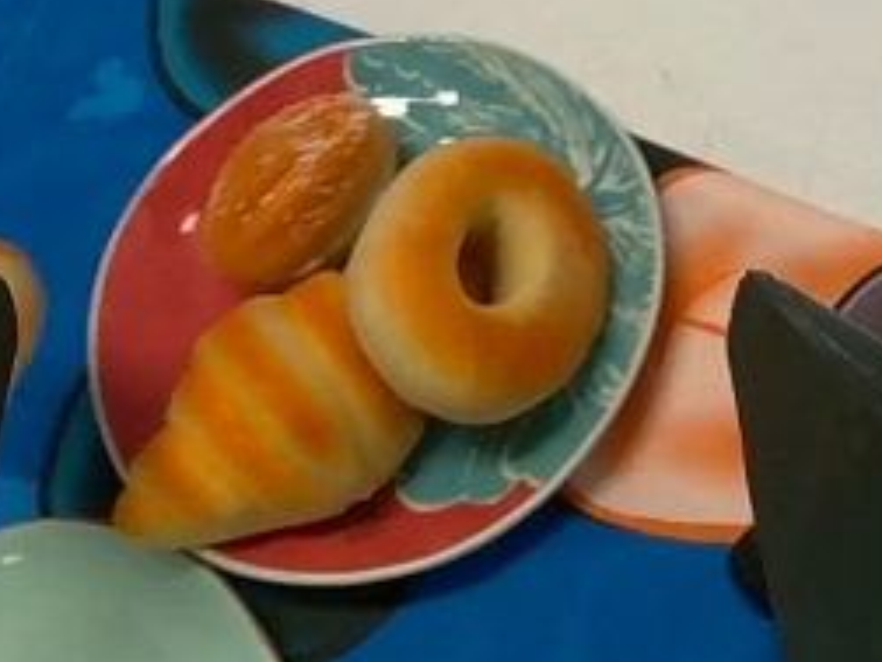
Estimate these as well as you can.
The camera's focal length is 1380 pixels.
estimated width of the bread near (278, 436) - 2.6 inches
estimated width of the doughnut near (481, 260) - 3.5 inches
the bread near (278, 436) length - 3.8 inches
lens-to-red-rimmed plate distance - 17.6 inches
